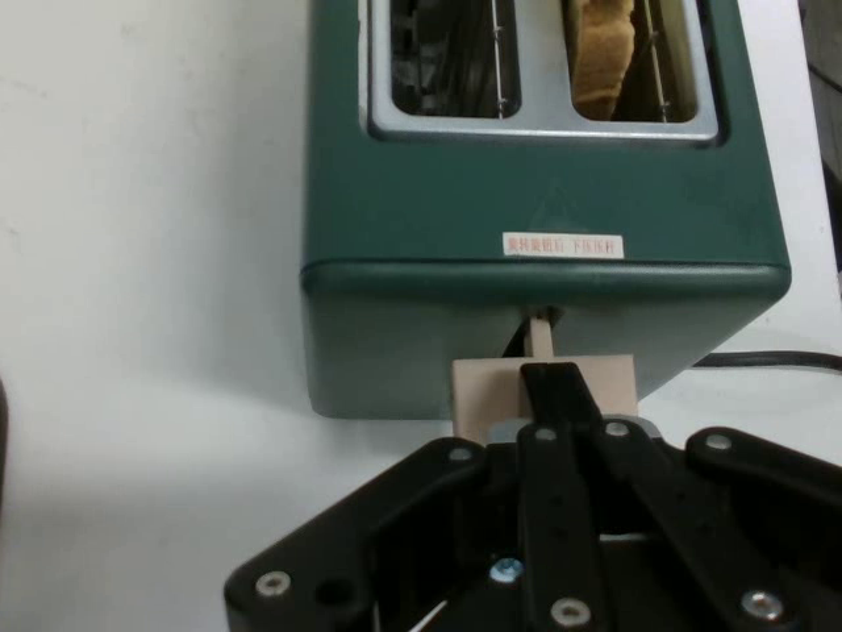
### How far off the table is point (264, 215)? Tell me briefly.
Its height is 0 millimeters.

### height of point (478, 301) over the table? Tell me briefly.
It's 150 millimeters up.

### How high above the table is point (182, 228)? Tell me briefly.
Its height is 0 millimeters.

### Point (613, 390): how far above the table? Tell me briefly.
Its height is 134 millimeters.

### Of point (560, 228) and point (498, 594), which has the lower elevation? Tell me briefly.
It's point (560, 228).

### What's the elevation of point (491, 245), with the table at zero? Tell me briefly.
It's 159 millimeters up.

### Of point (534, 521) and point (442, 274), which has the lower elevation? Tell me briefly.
It's point (442, 274).

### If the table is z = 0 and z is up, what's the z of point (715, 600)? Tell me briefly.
Its height is 235 millimeters.

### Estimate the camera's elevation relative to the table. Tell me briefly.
The camera is at 332 millimeters.

